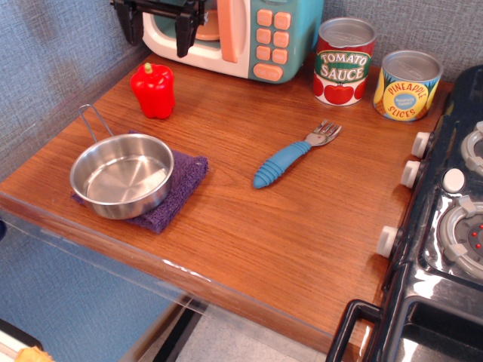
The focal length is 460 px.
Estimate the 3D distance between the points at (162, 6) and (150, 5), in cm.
1.2
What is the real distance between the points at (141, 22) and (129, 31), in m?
0.025
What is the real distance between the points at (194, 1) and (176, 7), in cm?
2.9
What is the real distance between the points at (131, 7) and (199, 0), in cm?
7.3
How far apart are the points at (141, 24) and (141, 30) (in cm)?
0.7
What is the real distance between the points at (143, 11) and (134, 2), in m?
0.012
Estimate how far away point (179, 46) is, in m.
0.470
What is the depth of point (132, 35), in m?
0.479
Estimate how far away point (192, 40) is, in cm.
48.7
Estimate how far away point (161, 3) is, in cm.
45.8
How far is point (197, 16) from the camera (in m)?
0.448
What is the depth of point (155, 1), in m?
0.459
